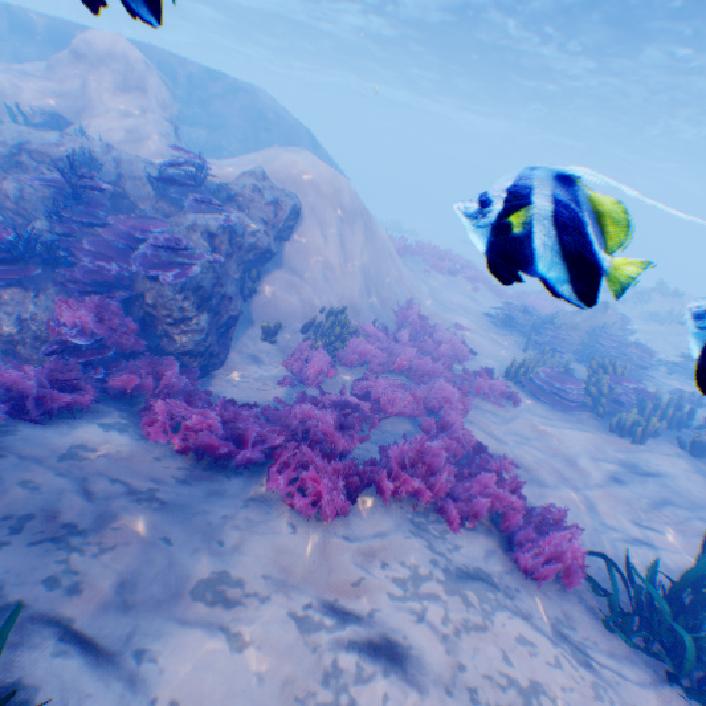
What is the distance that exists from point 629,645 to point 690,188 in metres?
74.7

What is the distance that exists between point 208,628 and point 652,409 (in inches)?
471

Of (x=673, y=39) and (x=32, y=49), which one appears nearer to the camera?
(x=32, y=49)

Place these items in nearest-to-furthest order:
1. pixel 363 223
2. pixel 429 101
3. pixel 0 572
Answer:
1. pixel 0 572
2. pixel 363 223
3. pixel 429 101

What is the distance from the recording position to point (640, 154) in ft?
154

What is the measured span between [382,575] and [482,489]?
6.94ft

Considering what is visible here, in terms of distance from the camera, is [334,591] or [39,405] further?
[39,405]

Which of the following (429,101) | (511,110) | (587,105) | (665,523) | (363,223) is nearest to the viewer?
(665,523)

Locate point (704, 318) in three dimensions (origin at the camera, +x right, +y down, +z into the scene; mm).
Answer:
(1340, -125, 1657)

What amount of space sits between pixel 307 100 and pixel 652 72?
2292 inches

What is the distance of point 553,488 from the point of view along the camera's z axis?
7.37 meters

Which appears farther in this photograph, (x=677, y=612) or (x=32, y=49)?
(x=32, y=49)

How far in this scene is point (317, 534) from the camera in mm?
4274

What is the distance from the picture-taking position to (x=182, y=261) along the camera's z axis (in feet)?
22.6

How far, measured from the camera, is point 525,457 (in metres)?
8.06

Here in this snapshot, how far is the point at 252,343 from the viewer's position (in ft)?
30.5

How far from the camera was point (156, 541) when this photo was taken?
139 inches

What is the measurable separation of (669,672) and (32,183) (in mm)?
10401

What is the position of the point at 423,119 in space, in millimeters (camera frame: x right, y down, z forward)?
(9738, -32252, 61275)

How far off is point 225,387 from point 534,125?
50.3 m

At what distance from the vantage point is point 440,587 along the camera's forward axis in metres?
4.12

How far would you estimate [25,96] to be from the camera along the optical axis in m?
12.1

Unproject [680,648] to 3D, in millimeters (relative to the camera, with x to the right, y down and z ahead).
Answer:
(3617, 3278, 4582)
